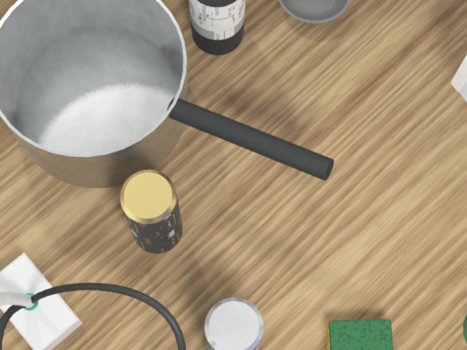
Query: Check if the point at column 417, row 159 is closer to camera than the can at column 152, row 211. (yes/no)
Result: No
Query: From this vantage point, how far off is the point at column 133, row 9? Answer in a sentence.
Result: The point at column 133, row 9 sits about 39.8 in away.
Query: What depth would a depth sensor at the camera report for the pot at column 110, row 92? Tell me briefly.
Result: Depth: 41.1 in.
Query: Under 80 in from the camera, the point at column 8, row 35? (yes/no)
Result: Yes
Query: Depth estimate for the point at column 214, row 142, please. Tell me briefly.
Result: Looks like 40.6 in.
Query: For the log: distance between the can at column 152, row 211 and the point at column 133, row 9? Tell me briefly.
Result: Around 10.2 in, point to point.
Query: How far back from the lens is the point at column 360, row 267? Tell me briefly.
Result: 39.0 in, roughly.
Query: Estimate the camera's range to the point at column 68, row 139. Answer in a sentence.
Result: Its depth is about 40.4 in.
